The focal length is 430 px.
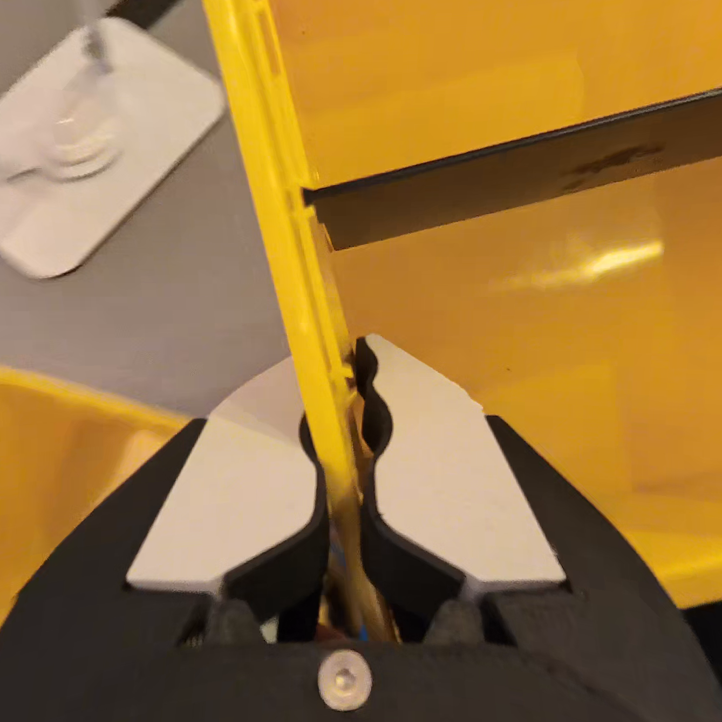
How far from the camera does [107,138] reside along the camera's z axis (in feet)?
1.216

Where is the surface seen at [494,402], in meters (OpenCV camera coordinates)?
(0.056, 0.018, 0.186)

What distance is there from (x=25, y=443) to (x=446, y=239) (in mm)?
284

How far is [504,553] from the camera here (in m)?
0.066

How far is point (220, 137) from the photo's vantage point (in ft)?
1.258

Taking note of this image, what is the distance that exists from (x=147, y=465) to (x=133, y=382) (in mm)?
280

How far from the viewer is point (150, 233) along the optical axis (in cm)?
35.9

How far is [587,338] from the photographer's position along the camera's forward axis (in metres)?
0.187

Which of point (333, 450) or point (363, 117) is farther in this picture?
point (363, 117)

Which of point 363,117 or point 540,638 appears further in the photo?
point 363,117

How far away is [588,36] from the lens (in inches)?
7.08

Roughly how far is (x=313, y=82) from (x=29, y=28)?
43.2cm

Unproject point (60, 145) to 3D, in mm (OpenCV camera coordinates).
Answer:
(-253, -180, 366)

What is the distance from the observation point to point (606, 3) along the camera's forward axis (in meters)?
0.179

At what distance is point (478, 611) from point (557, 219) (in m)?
0.166

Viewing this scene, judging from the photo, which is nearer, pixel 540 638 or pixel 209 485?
pixel 540 638

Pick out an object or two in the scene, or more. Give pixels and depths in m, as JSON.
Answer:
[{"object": "yellow plastic bin", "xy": [261, 84], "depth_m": 0.088}, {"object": "black divider", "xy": [558, 174], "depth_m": 0.149}]

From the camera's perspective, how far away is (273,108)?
9.1 cm
